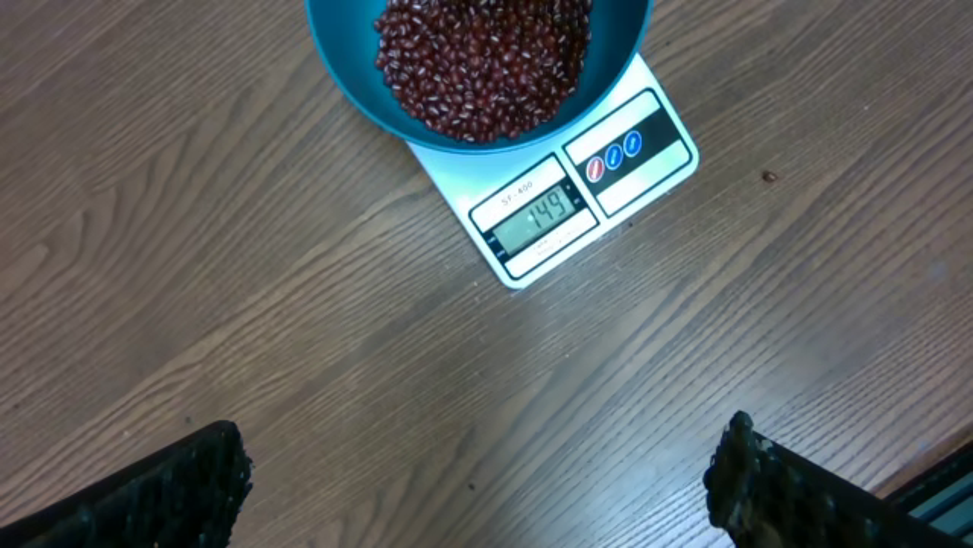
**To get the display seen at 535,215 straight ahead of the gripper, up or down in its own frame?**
down

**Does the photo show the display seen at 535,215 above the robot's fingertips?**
yes

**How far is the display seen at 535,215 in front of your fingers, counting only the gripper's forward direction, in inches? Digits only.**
9.3

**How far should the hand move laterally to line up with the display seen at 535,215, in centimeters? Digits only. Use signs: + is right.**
3.1

